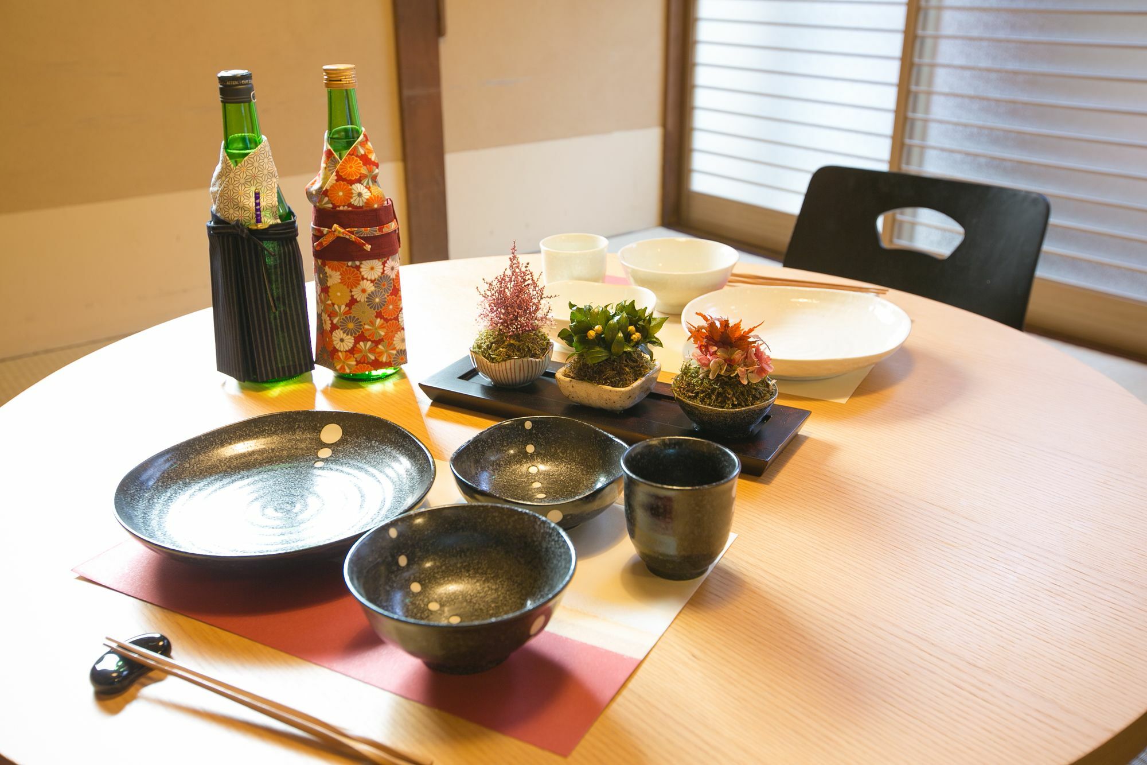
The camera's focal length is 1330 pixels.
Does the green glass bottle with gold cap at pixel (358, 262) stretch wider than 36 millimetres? Yes.
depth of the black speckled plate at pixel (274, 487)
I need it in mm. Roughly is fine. 959 millimetres.
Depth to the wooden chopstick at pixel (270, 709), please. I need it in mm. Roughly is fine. 758 millimetres.
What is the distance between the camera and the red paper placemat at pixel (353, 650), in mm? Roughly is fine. 807 millimetres.
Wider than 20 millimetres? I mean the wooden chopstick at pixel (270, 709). No.
